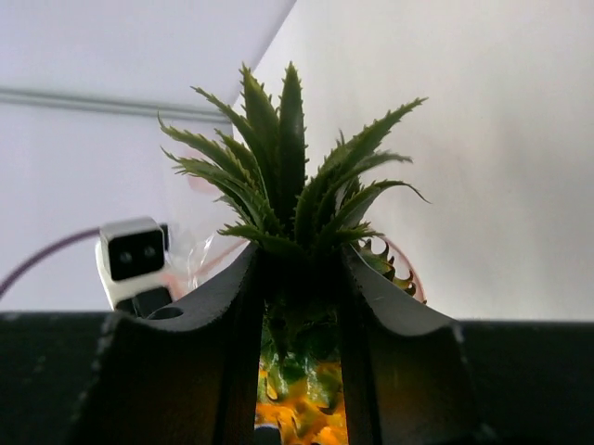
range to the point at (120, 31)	26.0 inches
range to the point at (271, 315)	5.0 inches
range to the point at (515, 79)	13.2 inches
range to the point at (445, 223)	15.7 inches
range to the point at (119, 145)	34.9 inches
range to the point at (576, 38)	11.6 inches
